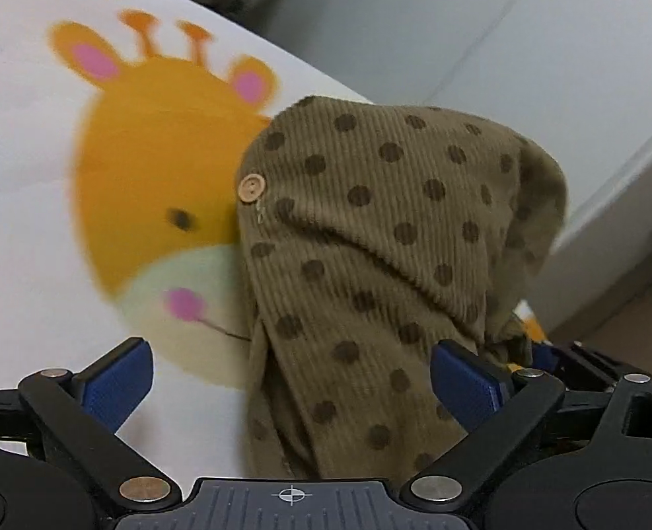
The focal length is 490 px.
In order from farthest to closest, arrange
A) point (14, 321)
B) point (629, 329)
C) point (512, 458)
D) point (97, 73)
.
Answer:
point (629, 329), point (97, 73), point (14, 321), point (512, 458)

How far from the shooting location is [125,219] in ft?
0.762

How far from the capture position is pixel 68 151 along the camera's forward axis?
0.764 ft

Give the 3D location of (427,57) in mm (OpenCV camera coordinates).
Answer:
(208, -409, 919)

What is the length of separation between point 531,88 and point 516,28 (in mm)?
119

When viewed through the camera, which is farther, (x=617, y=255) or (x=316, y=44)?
(x=316, y=44)

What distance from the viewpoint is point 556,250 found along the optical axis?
2.311 ft

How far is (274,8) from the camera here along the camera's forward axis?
4.457 ft

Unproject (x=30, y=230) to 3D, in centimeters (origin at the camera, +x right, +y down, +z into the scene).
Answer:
(-13.2, -1.3, 19.5)

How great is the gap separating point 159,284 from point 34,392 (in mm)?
142

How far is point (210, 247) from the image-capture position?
0.839 feet

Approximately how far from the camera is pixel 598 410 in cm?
8.8

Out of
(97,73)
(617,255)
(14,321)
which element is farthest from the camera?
(617,255)

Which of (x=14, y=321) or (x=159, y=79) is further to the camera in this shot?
(x=159, y=79)

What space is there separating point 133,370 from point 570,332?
1.299 metres

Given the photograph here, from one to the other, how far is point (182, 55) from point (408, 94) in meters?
0.717

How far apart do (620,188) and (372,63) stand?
62.4 cm

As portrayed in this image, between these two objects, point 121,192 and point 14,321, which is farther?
point 121,192

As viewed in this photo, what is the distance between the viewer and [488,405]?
4.35 inches

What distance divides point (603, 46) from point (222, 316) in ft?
2.375

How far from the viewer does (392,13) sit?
3.260ft

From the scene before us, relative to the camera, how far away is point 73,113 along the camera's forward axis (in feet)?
0.813

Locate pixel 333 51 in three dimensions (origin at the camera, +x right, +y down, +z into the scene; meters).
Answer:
(0.023, -0.523, 1.149)
